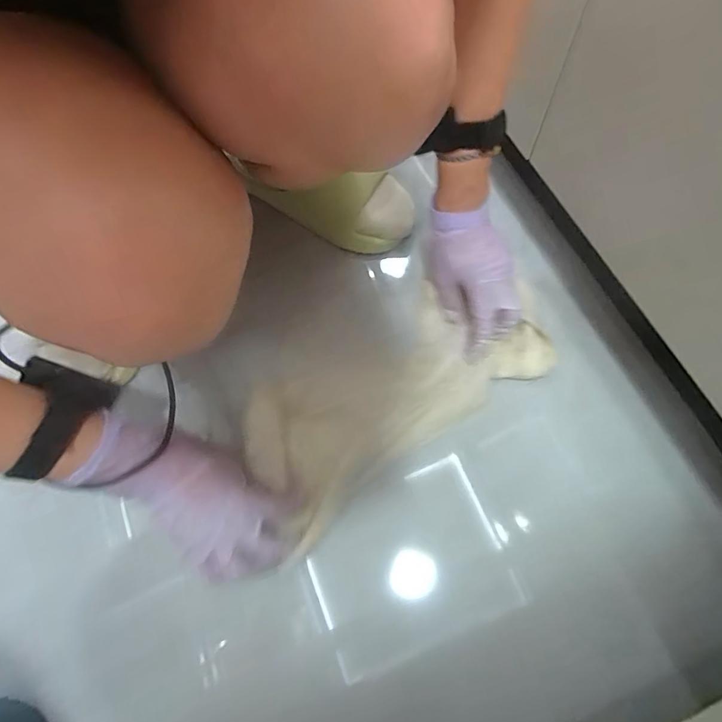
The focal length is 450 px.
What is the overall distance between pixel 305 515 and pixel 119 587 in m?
0.196

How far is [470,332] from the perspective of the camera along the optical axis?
460 millimetres

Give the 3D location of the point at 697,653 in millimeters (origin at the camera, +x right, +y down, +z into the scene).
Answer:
(276, 239, 365)

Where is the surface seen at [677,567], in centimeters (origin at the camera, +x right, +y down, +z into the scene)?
(28.2, 18.3, 39.5)

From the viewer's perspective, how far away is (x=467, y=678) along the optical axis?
42.5cm

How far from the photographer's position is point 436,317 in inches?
19.51

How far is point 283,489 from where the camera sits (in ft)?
1.378

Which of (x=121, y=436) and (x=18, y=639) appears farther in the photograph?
(x=18, y=639)

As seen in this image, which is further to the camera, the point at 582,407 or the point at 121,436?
the point at 582,407

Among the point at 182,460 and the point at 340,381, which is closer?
the point at 182,460

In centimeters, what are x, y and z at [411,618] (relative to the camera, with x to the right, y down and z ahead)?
(5.1, 26.1, 45.8)

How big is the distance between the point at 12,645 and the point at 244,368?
321mm

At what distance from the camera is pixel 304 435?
0.458 metres

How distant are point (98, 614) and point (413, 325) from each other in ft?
1.367

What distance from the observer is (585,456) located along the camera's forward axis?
452 mm

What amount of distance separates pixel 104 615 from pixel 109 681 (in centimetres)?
5.3

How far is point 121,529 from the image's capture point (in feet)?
1.491

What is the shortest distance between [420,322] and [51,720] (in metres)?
0.493

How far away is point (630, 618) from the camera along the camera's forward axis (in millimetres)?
395

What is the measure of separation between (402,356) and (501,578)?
245 mm

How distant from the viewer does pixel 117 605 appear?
43.0cm
